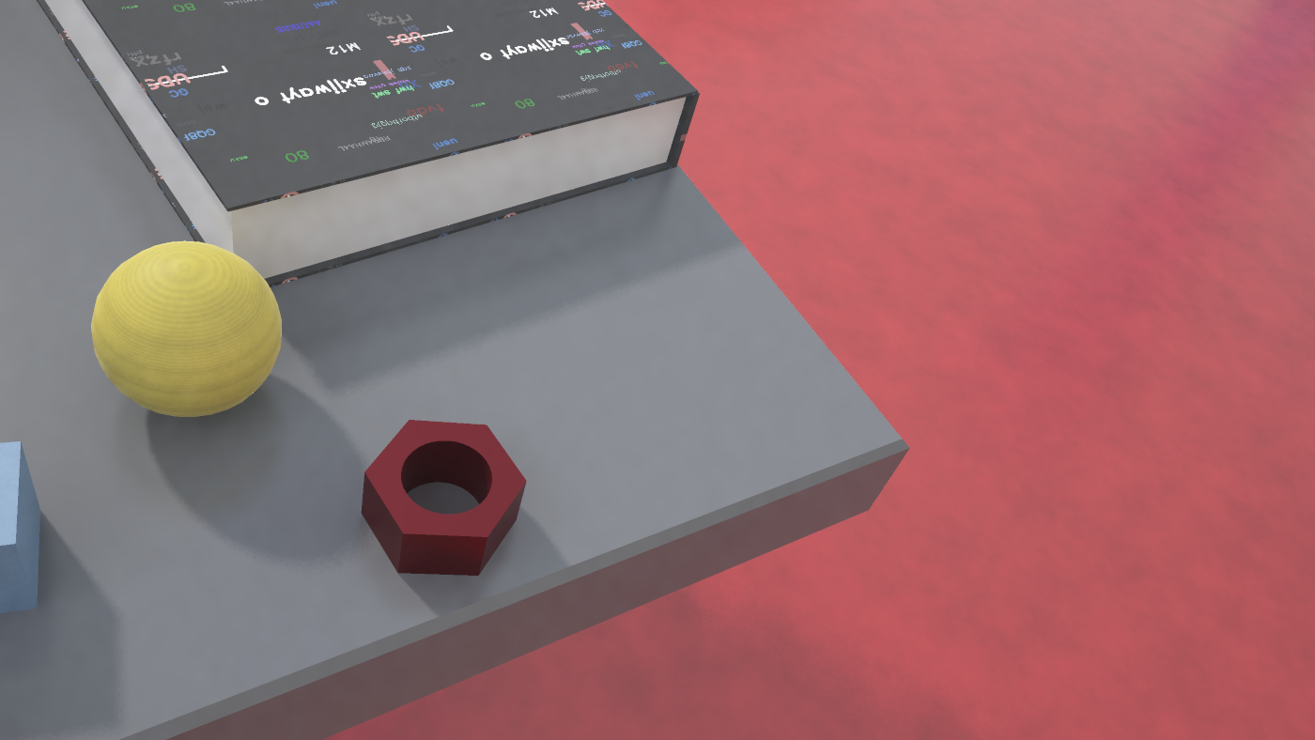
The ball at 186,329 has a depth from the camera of 194 mm.
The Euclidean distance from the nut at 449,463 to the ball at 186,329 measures 54 mm.
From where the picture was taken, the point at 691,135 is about 1487 mm away.
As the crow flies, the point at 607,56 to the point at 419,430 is 126 mm.
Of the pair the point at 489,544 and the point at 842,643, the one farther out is the point at 842,643.
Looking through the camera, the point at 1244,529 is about 1241 mm away.
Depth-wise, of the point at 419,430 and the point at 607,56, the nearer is the point at 419,430.
